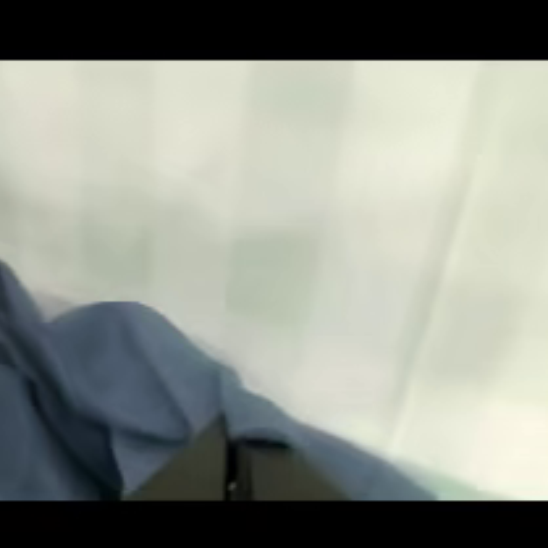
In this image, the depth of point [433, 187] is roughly 9.0 inches.
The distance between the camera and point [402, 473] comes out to 10.8 inches.
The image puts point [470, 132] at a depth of 8.6 inches.
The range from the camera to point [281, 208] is 9.7 inches.
